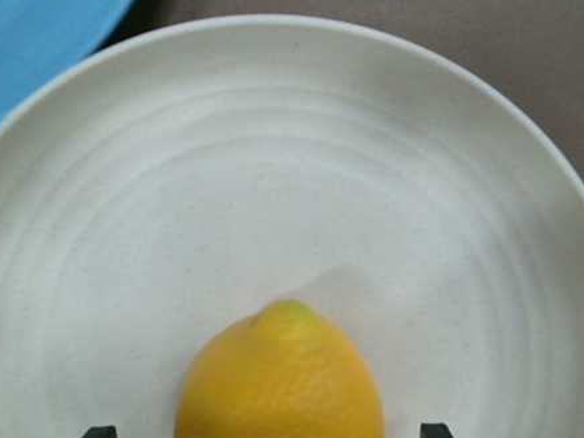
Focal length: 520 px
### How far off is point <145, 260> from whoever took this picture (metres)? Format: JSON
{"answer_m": 0.171}

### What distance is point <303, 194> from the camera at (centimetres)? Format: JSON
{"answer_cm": 16.5}

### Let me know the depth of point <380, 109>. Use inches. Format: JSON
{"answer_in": 6.2}

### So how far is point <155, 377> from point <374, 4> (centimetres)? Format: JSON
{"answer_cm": 14.7}

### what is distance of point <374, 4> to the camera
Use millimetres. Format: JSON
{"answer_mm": 176}

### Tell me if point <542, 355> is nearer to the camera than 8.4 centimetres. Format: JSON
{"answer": false}

